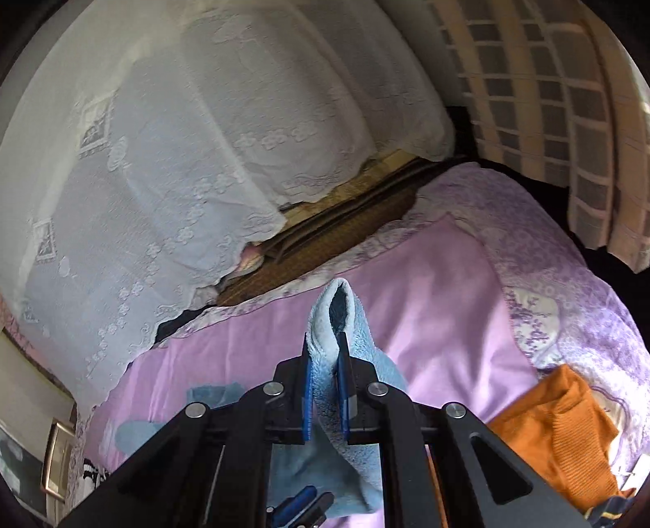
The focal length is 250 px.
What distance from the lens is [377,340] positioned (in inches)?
12.47

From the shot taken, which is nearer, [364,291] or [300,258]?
[364,291]

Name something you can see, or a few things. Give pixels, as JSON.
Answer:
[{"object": "lilac-patterned quilt", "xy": [570, 284]}]

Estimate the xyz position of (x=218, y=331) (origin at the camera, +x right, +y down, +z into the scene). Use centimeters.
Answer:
(-23.7, 14.9, 51.0)

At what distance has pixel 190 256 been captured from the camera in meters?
0.547

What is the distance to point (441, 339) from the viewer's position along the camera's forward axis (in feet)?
0.891

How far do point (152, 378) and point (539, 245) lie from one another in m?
0.915

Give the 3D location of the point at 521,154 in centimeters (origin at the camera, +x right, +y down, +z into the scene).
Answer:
(29.2, -16.8, 26.4)

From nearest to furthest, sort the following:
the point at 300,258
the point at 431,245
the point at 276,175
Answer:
the point at 431,245 → the point at 276,175 → the point at 300,258

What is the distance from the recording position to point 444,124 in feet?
1.462

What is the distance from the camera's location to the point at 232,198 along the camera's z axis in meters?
0.467

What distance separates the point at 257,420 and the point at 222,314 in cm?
54.5

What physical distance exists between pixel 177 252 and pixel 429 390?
590 millimetres

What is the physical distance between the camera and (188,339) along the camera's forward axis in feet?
1.830

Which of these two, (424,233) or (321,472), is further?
(424,233)

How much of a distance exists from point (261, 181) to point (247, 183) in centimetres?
3.0

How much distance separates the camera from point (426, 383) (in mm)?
248

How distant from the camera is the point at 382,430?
6.2cm
